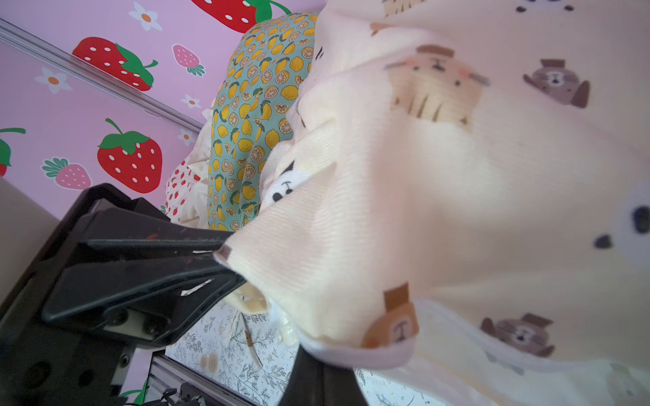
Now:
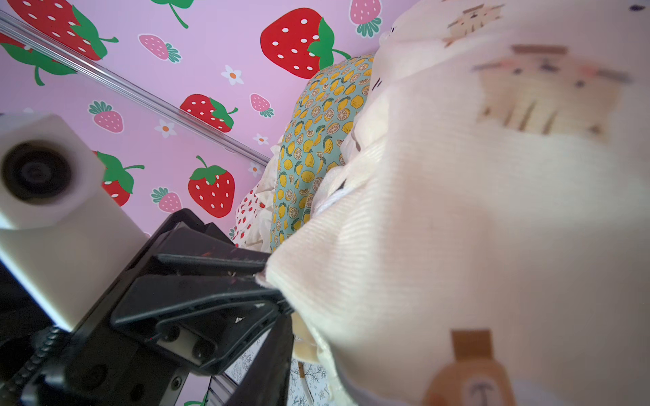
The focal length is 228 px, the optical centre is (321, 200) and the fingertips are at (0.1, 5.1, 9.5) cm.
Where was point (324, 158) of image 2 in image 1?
[262, 125]
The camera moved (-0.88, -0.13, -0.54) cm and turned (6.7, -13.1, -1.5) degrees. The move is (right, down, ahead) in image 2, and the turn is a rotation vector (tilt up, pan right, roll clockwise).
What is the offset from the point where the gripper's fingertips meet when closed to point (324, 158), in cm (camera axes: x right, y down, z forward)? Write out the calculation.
Same point in image 1: (262, 125)
Lens distortion: small
Corrected for the turn = (262, 125) rotated by (-6.7, 13.1, 1.5) degrees = (318, 155)
Shift in x = 318 - 324 = -6 px, too small to triangulate
Depth ≈ 33.5 cm
Right of the camera ≈ 0.5 cm
Down from the camera ≈ -5.7 cm
From the fingertips = (right, down, depth) - fingertips = (0.5, -5.7, 33.5) - (0.1, 5.1, 9.5) = (0.4, -10.8, 24.0) cm
Would the fingertips close on that exact spot? no
